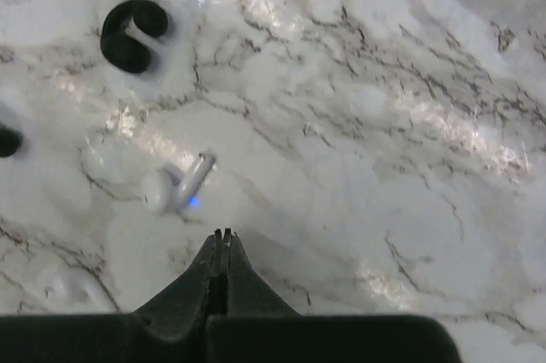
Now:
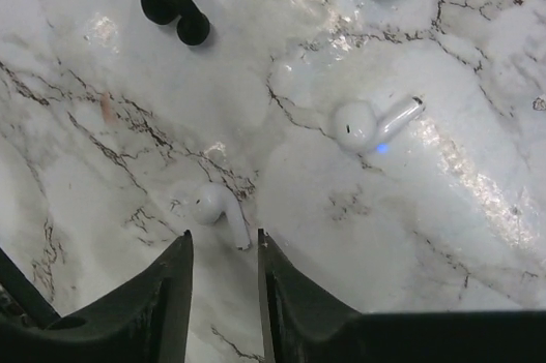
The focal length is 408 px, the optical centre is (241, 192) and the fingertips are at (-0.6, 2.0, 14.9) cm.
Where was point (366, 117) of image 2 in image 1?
[158, 184]
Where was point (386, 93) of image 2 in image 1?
[180, 154]
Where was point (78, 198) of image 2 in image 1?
out of view
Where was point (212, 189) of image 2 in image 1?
[63, 277]
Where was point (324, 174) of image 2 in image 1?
[156, 235]
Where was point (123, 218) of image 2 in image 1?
[11, 314]
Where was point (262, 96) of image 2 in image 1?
[83, 183]
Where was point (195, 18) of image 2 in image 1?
[6, 133]
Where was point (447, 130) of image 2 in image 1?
[242, 173]
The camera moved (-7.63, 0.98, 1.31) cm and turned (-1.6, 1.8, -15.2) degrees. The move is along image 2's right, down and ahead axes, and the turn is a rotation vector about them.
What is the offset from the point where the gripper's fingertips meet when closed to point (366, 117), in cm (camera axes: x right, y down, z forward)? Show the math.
Same point in image 1: (158, 184)
Lens distortion: small
Corrected for the turn = (158, 184) rotated by (1.6, -1.8, 15.2) degrees = (151, 149)
Parallax in x = 151 - 366 = -215 px
Pixels from centre = 151 - 241 = -90 px
Depth = (focal length × move right - pixels from centre × move ahead) / parallax = (408 × (-7.63) - (-90) × 1.31) / (-215) = (-3113.04 - (-117.9)) / (-215) = -2995.14 / (-215) = 13.9 cm
Right of the camera = (x - centre x) × depth / focal length = (366 - 241) × 13.9 / 408 = 4.3 cm
Down from the camera = (y - centre y) × depth / focal length = (117 - 192) × 13.9 / 408 = -2.6 cm
From the fingertips = (right, down, depth) - fingertips = (4.3, -2.6, 13.9) - (-0.6, 2.0, 14.9) = (4.9, -4.6, -1.0) cm
Would the fingertips close on that exact spot? no
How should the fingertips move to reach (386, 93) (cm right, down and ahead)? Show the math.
Same point in image 1: (180, 154)
Lens distortion: small
Corrected for the turn = (180, 154) rotated by (1.6, -1.8, 15.2) degrees = (180, 126)
Parallax in x = 180 - 386 = -206 px
Pixels from centre = 180 - 241 = -61 px
Depth = (focal length × move right - pixels from centre × move ahead) / parallax = (408 × (-7.63) - (-61) × 1.31) / (-206) = (-3113.04 - (-79.91)) / (-206) = -3033.13 / (-206) = 14.7 cm
Right of the camera = (x - centre x) × depth / focal length = (386 - 241) × 14.7 / 408 = 5.2 cm
Down from the camera = (y - centre y) × depth / focal length = (93 - 192) × 14.7 / 408 = -3.6 cm
From the fingertips = (right, down, depth) - fingertips = (5.2, -3.6, 14.7) - (-0.6, 2.0, 14.9) = (5.8, -5.6, -0.2) cm
Would the fingertips close on that exact spot? no
